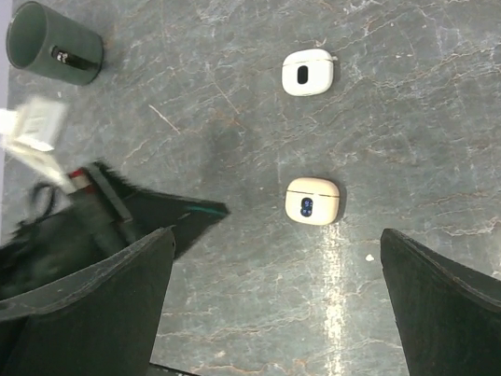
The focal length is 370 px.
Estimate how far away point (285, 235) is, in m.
0.39
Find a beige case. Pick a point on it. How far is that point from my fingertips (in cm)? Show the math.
Where the fingertips would meet: at (276, 237), depth ≈ 14.9 cm
Beige case: at (323, 192), depth ≈ 34.6 cm
Forward = object depth - fingertip depth = 34.6 - 14.9 = 19.7 cm
Right of the fingertips ≈ 4.2 cm
Down from the fingertips ≈ -1.5 cm
Distance = √(forward² + right² + down²) = √(19.7² + 4.2² + (-1.5)²) = 20.2 cm
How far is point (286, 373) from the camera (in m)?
0.38
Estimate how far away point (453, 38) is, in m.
0.33
